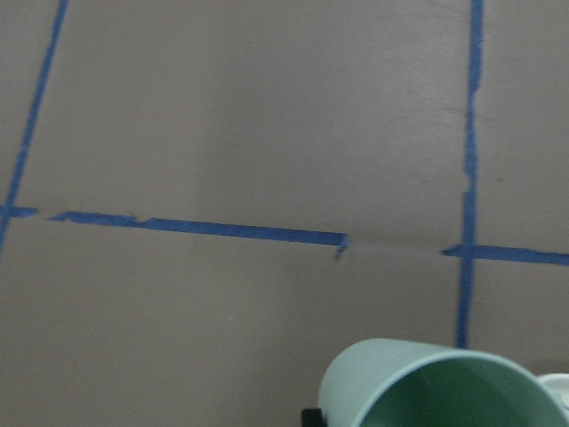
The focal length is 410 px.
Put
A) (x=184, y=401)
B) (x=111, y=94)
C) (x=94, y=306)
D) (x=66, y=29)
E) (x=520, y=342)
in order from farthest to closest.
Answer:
(x=66, y=29) → (x=111, y=94) → (x=94, y=306) → (x=184, y=401) → (x=520, y=342)

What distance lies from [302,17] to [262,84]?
0.246 ft

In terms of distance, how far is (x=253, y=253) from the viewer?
33.2cm

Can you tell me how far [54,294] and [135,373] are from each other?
100 millimetres

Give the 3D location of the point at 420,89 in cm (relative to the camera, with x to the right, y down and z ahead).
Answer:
(11.3, -10.3, 34.4)

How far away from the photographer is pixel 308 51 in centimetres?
36.7

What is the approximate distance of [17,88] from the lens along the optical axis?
404 mm

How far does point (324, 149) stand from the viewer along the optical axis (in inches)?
13.53

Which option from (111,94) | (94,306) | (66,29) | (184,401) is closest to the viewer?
(184,401)

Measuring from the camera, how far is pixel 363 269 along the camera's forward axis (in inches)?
12.50

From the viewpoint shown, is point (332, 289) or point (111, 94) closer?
point (332, 289)

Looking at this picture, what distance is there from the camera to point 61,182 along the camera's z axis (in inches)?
14.66

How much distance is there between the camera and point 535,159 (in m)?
0.317

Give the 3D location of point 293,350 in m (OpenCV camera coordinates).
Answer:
(0.006, 0.104, 0.311)

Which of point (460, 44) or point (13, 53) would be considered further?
point (13, 53)

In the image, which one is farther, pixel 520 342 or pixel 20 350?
pixel 20 350

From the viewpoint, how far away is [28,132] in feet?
1.281

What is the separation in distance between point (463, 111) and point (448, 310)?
0.160 meters

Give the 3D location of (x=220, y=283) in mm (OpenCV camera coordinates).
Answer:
(-53, 57, 331)

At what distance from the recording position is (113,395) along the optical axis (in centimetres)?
32.3

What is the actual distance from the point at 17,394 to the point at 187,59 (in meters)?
0.322

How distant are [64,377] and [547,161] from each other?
16.45 inches

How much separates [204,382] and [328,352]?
3.84 inches
